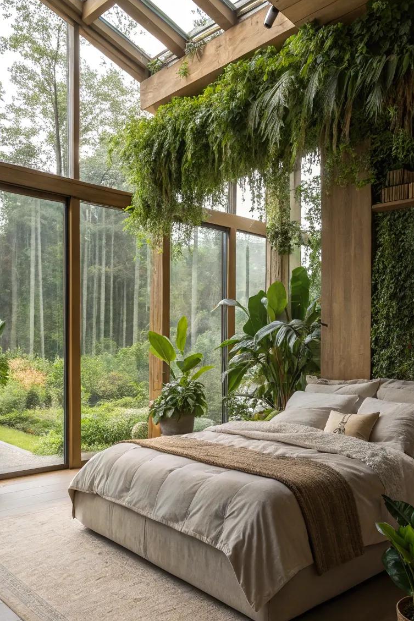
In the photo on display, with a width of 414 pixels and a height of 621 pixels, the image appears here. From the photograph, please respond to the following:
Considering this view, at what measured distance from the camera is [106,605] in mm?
2609

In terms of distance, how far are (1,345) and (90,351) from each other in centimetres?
93

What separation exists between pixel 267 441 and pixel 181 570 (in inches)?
41.7

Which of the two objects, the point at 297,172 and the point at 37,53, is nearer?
the point at 37,53

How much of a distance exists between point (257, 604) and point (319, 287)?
4478 millimetres

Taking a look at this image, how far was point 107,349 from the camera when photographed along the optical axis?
5711 mm

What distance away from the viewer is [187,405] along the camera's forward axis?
5.65 metres

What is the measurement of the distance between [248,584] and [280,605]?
184mm

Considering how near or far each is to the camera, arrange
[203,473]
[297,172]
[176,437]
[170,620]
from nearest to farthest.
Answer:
[170,620] < [203,473] < [176,437] < [297,172]

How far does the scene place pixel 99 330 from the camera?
5.65 metres

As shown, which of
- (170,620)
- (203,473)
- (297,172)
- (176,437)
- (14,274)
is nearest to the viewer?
(170,620)

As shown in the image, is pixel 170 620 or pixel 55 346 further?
pixel 55 346

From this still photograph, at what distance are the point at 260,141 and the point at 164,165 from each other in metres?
1.16

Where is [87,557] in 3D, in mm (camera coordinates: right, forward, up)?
(-693, 3167, -1427)

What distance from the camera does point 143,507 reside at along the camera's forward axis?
3.00 m

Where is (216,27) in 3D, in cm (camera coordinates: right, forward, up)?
(9, 548, 281)

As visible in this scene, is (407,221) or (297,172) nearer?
(407,221)

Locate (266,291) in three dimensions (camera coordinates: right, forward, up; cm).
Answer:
(78, 726, 25)

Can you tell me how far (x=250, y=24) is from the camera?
5.07 metres

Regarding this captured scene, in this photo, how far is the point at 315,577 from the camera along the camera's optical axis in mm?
2539

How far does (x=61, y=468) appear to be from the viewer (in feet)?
17.4

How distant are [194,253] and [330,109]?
285cm

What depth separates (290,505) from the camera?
2528 millimetres
